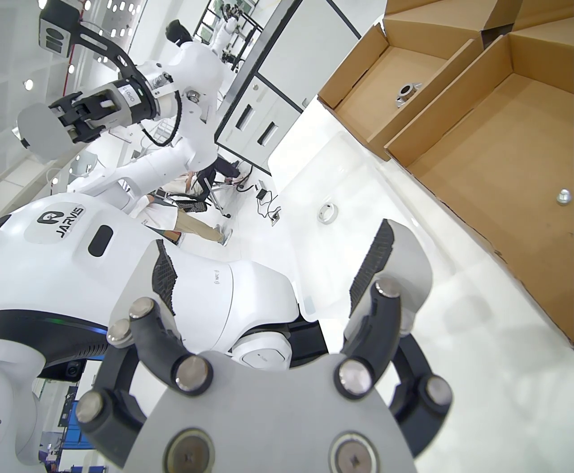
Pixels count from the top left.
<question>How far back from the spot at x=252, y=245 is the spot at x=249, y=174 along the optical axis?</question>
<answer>0.69 m</answer>
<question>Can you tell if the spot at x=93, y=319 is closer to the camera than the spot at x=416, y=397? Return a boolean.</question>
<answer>false</answer>
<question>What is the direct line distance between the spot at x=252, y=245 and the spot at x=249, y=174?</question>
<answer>1.14 m</answer>
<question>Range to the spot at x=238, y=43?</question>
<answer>2.68 m</answer>
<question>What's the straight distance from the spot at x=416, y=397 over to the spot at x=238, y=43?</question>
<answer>3.65 m</answer>
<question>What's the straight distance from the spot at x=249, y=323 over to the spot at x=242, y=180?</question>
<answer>2.73 m</answer>
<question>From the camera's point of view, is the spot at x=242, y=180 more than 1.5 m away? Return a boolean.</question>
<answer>true</answer>
